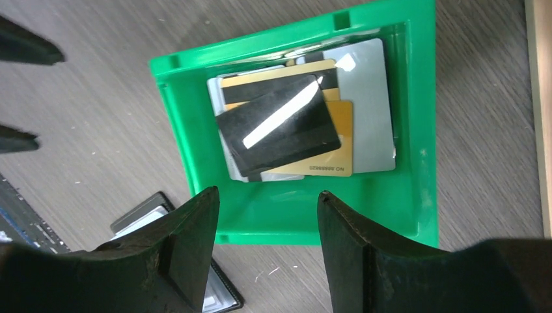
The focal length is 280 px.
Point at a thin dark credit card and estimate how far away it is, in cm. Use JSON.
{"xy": [278, 132], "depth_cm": 20.5}
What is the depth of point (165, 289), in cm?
7.5
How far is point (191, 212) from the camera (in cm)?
10.5
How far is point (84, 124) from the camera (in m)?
0.30
